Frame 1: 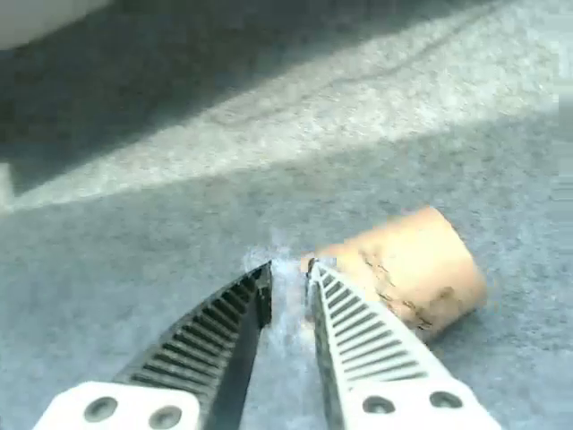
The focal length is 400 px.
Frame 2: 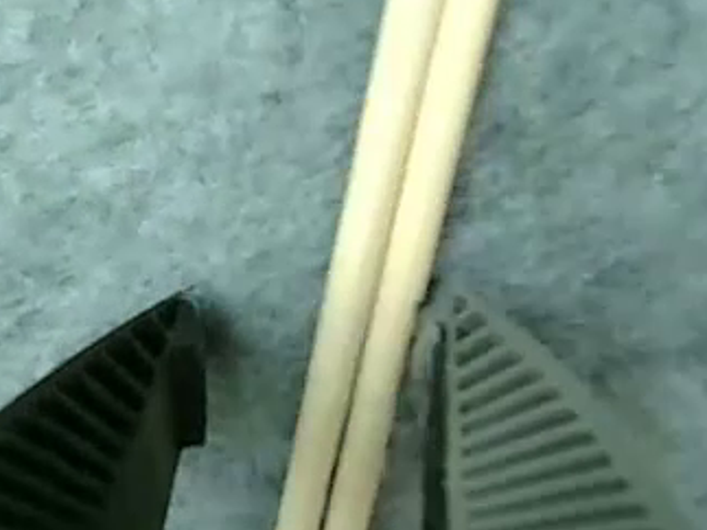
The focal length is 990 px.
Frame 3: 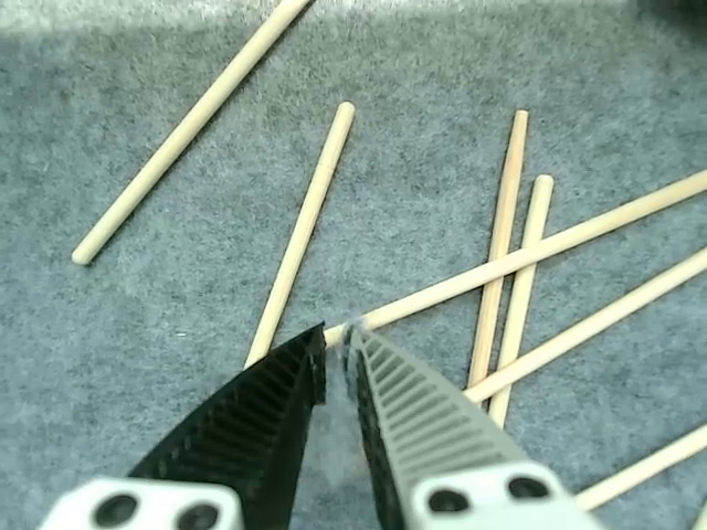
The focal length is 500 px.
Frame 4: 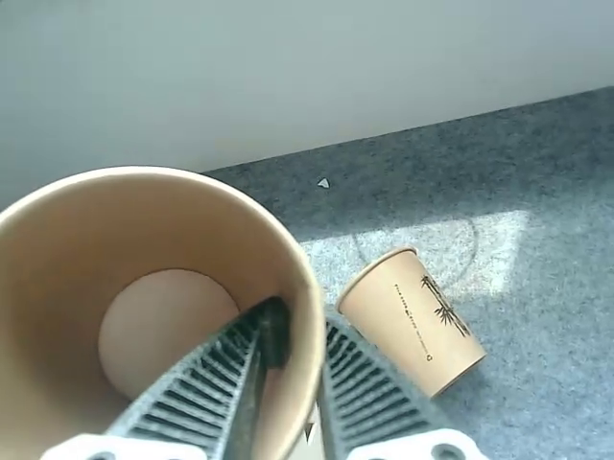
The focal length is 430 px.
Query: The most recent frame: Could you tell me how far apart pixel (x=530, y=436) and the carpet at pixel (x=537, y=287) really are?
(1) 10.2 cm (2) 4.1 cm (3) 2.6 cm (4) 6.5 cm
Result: 1
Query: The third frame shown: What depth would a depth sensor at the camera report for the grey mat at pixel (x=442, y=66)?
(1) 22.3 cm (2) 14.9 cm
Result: 2
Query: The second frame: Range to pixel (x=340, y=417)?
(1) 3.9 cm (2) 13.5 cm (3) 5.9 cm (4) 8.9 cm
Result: 2
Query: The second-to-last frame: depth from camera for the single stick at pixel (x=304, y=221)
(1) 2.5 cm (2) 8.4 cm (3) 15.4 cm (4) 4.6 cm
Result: 3
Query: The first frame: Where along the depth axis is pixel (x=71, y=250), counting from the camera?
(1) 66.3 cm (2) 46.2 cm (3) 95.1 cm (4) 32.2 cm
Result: 4
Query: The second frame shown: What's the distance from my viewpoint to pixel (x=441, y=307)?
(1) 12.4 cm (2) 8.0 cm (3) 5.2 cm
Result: 1
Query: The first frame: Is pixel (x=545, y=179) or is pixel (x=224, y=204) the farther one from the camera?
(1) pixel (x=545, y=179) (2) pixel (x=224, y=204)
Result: 2
